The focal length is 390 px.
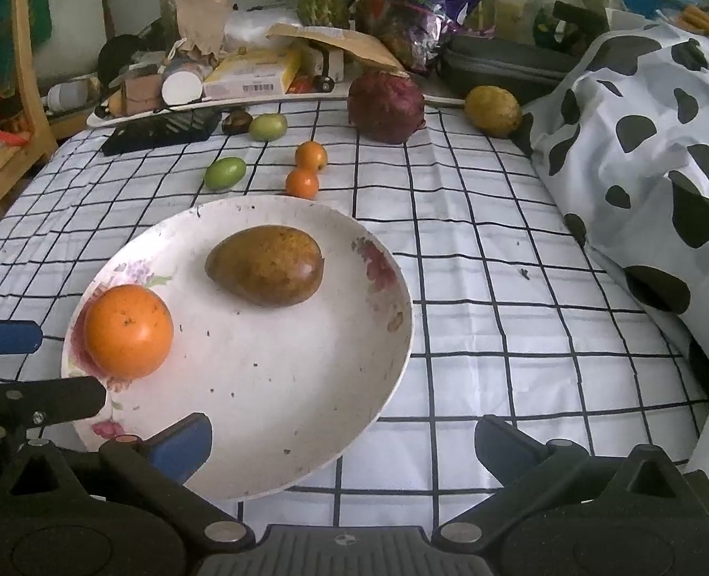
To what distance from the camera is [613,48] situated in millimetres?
303

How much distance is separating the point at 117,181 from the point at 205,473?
0.333m

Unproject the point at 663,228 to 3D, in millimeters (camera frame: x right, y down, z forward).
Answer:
(230, -50, 233)

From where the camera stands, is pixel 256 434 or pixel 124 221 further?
pixel 124 221

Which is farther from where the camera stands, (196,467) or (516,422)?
(516,422)

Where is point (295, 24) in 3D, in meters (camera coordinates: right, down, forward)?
(-0.083, -0.388, 0.494)

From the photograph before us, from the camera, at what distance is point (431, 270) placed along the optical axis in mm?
266

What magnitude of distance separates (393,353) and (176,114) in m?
0.416

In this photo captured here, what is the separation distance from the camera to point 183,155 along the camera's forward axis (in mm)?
386

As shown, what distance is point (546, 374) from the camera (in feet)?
0.698

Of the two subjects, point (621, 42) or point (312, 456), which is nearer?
point (312, 456)

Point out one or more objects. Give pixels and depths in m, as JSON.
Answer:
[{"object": "black phone", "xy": [162, 131], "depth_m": 0.406}, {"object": "white flowered plate", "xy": [296, 376], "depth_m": 0.209}, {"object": "cluttered white tray", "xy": [264, 100], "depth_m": 0.443}, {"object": "cow-print cloth", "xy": [672, 162], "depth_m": 0.263}, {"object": "yellow fruit", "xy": [493, 109], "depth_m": 0.374}, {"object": "dark red dragon fruit", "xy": [386, 106], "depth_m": 0.344}]

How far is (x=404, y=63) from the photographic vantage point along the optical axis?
458 mm

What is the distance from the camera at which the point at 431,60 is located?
0.450 m

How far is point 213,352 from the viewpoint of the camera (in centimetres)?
21.9

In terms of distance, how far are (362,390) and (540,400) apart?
103mm

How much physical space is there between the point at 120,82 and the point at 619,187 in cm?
64.5

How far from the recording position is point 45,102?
702 millimetres
